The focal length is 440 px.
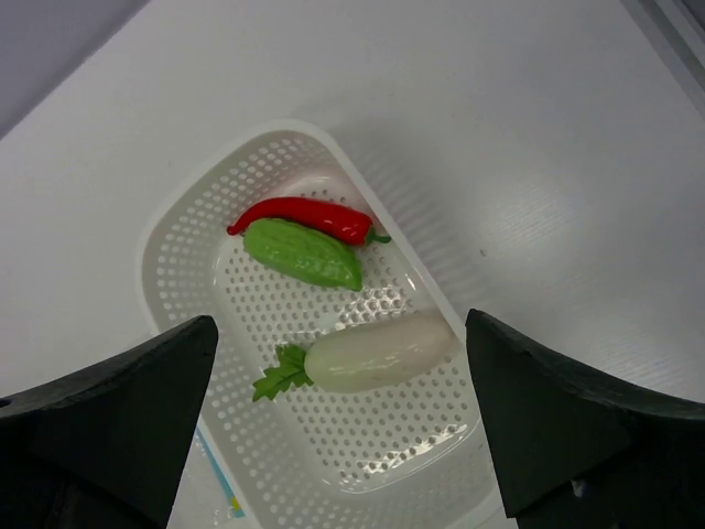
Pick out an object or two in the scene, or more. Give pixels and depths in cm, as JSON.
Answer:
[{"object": "white perforated basket", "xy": [182, 248], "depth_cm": 43.2}]

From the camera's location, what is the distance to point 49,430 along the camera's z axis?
6.8 cm

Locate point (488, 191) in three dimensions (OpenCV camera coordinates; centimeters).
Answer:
(11.7, -6.7, 38.1)

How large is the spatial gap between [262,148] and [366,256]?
0.442 feet

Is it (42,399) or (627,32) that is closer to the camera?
(42,399)

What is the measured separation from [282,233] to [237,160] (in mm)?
75

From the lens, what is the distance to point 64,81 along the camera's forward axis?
1.845 ft

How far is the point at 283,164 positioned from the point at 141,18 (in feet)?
0.988

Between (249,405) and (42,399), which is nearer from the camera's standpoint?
(42,399)

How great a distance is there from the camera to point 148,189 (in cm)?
50.7

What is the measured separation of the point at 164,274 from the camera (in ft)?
1.382

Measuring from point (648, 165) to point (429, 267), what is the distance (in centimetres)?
19.2

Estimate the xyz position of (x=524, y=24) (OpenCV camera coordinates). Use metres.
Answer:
(0.148, -0.211, 0.374)

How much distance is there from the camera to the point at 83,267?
53.9cm

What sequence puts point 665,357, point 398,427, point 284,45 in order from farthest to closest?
point 284,45
point 398,427
point 665,357

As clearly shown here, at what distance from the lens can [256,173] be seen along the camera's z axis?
1.338ft

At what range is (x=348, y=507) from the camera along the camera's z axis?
15.72 inches

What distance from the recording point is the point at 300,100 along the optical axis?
0.443 meters
